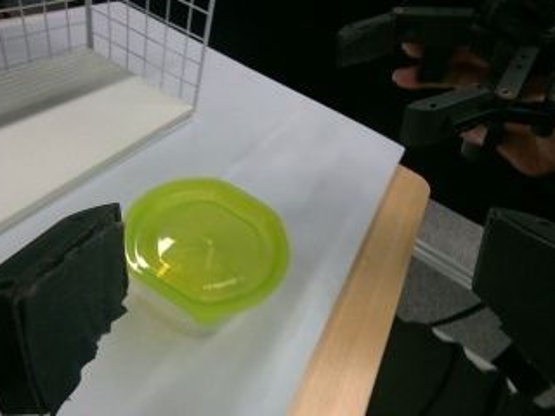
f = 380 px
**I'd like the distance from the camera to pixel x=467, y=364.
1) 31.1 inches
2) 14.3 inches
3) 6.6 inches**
2

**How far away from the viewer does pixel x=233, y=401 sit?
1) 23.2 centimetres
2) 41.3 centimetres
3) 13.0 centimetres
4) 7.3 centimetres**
1

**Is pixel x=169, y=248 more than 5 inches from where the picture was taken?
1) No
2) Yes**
2

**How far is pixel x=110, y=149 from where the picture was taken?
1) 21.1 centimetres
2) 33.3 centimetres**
2

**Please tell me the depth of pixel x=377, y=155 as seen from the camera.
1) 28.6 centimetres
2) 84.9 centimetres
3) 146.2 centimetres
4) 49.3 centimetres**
4

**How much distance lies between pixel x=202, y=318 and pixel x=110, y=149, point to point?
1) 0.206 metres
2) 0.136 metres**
1

